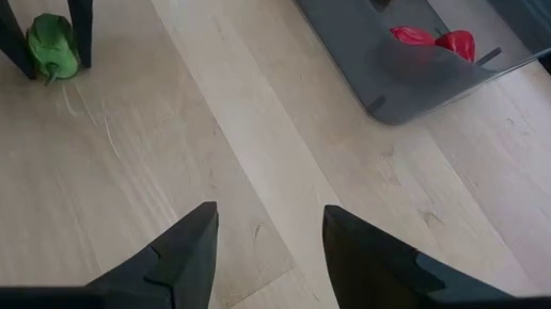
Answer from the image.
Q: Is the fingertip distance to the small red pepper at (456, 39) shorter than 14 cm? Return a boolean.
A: false
